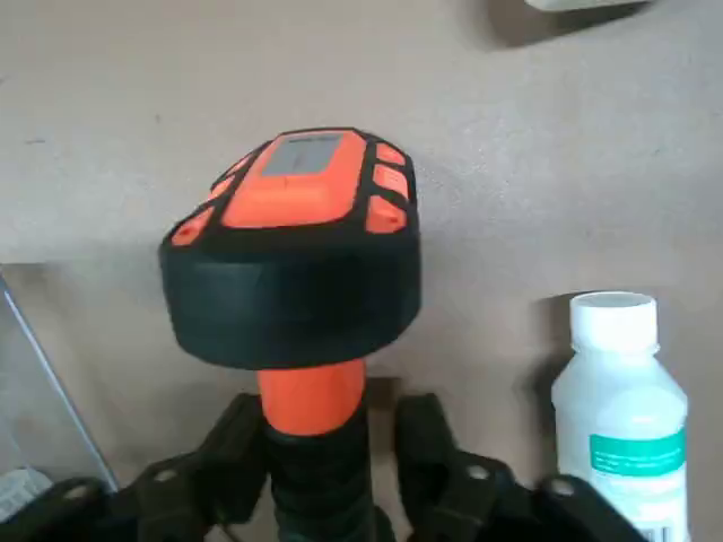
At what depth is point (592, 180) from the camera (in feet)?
0.59

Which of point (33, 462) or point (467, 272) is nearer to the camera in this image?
point (467, 272)

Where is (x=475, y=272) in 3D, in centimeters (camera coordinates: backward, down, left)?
(-18.7, -0.1, -4.7)

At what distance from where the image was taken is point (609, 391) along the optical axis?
0.16m

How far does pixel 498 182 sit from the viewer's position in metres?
0.18

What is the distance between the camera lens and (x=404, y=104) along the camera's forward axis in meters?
0.18

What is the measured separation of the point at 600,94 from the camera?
174mm

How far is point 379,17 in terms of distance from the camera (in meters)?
0.17

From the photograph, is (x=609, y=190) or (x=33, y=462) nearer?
(x=609, y=190)

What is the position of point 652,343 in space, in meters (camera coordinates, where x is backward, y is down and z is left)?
(-0.157, 0.025, -0.104)

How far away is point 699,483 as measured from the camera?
197 mm

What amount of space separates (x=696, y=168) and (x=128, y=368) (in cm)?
26.1

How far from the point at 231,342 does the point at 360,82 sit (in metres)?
0.13

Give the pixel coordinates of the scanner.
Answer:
[305, 198]

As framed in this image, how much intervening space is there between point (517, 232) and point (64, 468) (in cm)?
23.9

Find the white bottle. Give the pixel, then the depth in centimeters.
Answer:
(621, 436), 15.2 centimeters

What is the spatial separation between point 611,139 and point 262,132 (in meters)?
0.14

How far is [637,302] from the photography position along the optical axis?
0.16 meters
